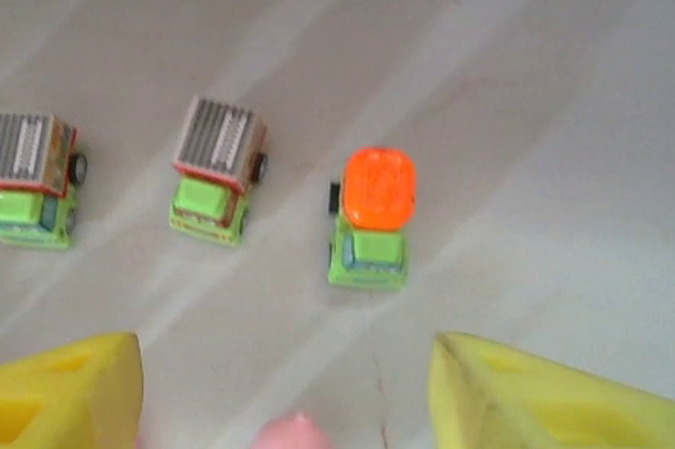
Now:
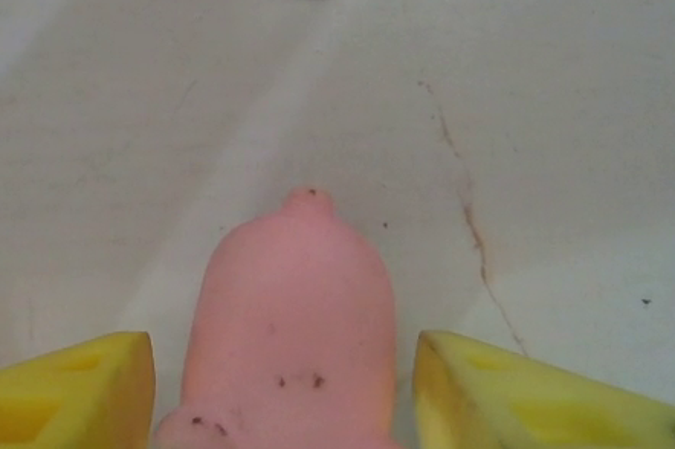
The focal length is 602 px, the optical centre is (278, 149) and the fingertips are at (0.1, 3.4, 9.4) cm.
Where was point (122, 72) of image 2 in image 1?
[235, 323]
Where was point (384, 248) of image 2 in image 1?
[336, 443]
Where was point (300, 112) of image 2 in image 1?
[311, 363]
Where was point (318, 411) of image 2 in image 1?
out of view
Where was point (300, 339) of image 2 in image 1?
out of view
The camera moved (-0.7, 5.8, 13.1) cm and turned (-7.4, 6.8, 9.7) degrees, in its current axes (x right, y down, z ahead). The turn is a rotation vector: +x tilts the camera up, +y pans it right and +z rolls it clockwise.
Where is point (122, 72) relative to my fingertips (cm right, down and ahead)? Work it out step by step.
Same point in image 1: (235, 323)
Lens distortion: small
Corrected for the turn = (235, 323) rotated by (7.4, -6.8, -9.7) degrees = (188, 254)
Parallax in y = 254 - 72 = 182 px
Pixels from centre = 254 - 149 = 105 px
Depth = (focal length · move down - pixels from centre · move ahead) / parallax = (602 · 5.8 - 105 · 13.1) / 182 = (3491.6 - 1375.5) / 182 = 2116.1 / 182 = 11.6 cm
Right of the camera = (x - centre x) · depth / focal length = (122 - 278) · 11.6 / 602 = -3.0 cm
Down from the camera = (y - centre y) · depth / focal length = (72 - 149) · 11.6 / 602 = -1.5 cm
Offset = (right, down, depth) - fingertips = (-3.0, -1.5, 11.6) - (0.1, 3.4, 9.4) = (-3.1, -4.9, 2.2) cm
Between the fingers? no
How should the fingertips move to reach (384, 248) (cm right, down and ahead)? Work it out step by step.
Same point in image 1: (336, 443)
Lens distortion: too large to triangulate
Estimated depth ≈ 10.5 cm
Right of the camera = (x - centre x) · depth / focal length = (384 - 278) · 10.5 / 602 = 1.8 cm
Down from the camera = (y - centre y) · depth / focal length = (248 - 149) · 10.5 / 602 = 1.7 cm
Offset = (right, down, depth) - fingertips = (1.8, 1.7, 10.5) - (0.1, 3.4, 9.4) = (1.7, -1.7, 1.1) cm
Between the fingers? no
